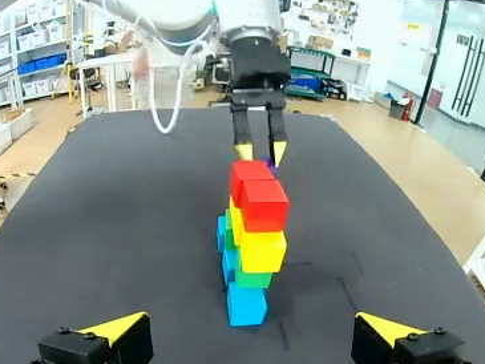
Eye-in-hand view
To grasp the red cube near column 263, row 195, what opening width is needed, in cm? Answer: About 3 centimetres
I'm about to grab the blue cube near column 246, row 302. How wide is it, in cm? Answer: About 3 centimetres
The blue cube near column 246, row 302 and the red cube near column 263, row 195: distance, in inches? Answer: About 4 inches
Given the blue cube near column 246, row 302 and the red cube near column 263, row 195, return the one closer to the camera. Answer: The red cube
